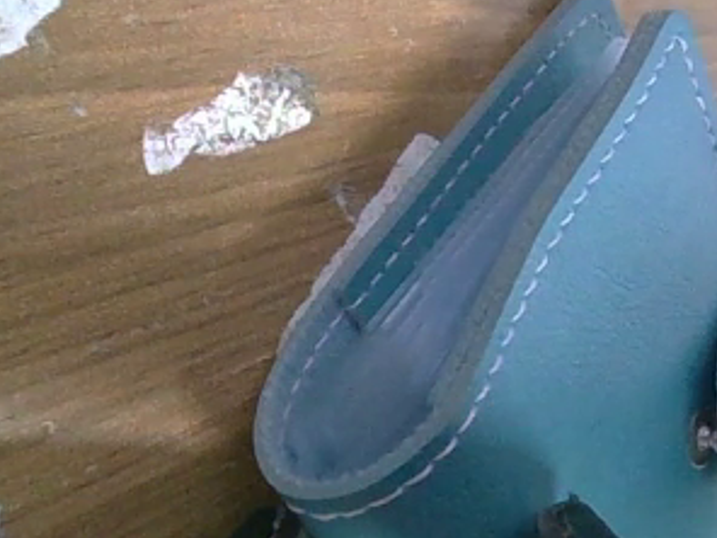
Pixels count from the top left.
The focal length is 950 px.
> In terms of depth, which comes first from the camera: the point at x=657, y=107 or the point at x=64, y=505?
Of the point at x=657, y=107 and the point at x=64, y=505, the lower depth value goes to the point at x=64, y=505.
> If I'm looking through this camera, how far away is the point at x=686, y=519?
The distance between the lens and the point at x=686, y=519 is 11.9 cm.
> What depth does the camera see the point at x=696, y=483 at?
Relative to the camera, the point at x=696, y=483 sits at a depth of 12.0 cm.
